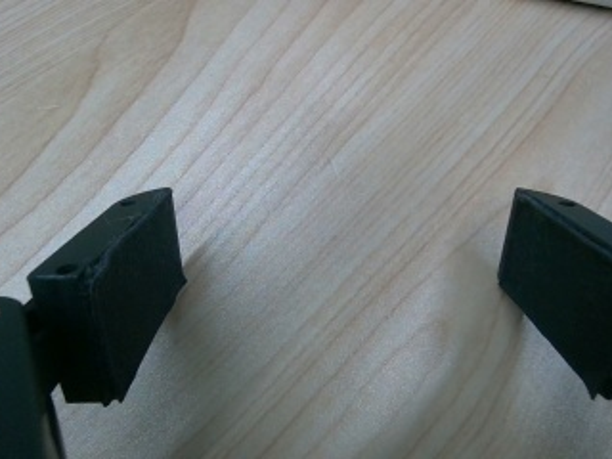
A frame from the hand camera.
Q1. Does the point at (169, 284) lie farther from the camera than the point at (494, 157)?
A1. no

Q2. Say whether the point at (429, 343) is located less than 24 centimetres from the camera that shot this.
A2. yes

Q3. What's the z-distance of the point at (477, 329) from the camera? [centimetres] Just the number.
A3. 9.6

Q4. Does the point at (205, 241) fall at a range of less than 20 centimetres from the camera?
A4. yes

